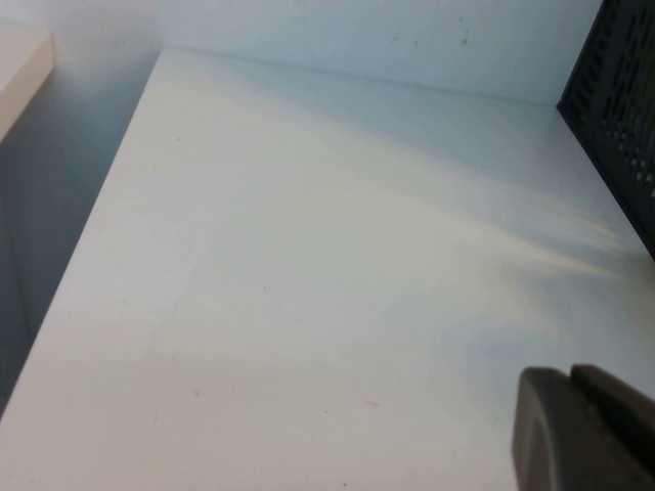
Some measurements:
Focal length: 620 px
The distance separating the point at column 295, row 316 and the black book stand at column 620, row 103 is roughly 34.3 centimetres.
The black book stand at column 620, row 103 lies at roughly 50.3 centimetres from the camera.
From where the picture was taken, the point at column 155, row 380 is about 28.7 centimetres away.
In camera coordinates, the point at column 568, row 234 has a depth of 44.3 centimetres.
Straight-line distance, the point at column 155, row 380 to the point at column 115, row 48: 36.8 centimetres.
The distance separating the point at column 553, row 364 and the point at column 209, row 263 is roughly 19.9 centimetres.
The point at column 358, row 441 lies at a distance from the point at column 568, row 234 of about 24.7 centimetres.
